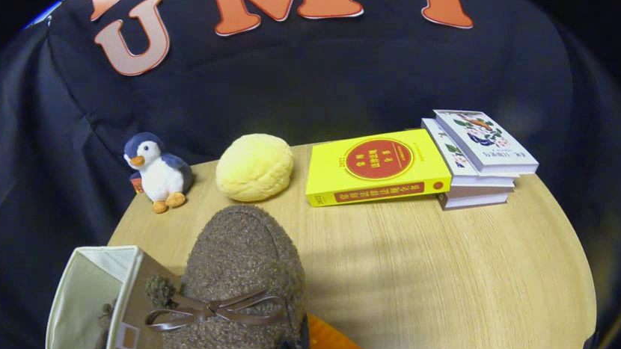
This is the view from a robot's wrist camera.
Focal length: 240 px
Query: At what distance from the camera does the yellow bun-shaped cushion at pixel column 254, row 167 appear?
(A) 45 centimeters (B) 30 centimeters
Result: A
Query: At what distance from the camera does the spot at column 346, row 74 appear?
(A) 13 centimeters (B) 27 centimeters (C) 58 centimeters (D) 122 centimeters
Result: C
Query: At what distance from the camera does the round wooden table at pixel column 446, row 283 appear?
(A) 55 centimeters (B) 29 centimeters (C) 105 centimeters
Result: B
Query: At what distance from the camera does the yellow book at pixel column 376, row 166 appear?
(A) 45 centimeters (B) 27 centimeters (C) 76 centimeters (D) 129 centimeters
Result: A
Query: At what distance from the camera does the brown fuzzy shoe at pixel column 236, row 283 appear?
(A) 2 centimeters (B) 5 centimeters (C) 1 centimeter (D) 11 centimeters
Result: D
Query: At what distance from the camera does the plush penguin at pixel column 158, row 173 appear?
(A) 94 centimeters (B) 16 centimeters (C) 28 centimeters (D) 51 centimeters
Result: D
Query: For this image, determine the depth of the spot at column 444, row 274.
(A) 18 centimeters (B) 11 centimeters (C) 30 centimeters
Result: C
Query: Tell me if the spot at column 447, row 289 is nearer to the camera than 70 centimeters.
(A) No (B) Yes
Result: B
